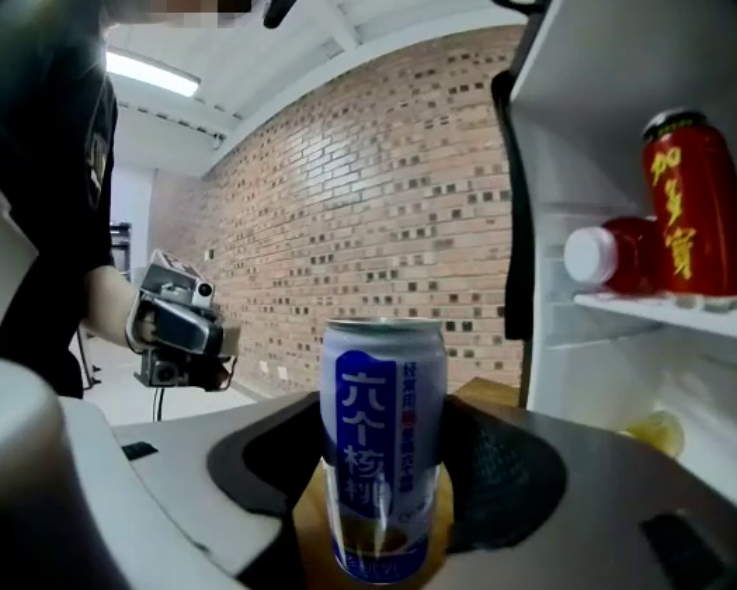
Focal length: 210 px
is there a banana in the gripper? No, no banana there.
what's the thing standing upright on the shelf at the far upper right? It's a red drink can with yellow Chinese characters on it.
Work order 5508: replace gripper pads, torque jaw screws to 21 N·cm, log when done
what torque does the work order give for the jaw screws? The jaw screws should be torqued to 21 N·cm.
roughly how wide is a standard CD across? A standard CD is 12 cm in diameter.
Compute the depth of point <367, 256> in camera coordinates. It's roughly 110.2 centimetres from the lens.
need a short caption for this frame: Gripper at a drink can, brick wall behind
